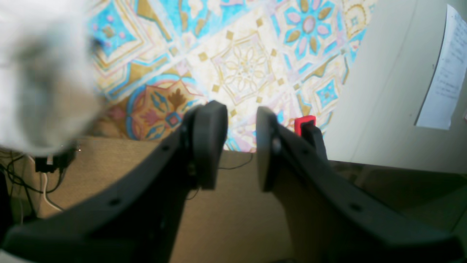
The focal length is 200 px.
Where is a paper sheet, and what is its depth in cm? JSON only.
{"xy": [441, 73], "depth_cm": 35.3}
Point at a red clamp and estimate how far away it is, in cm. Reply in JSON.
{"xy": [304, 120], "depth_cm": 25.7}
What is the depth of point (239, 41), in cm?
19.9
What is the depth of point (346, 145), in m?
0.318
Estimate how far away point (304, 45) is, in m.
0.226
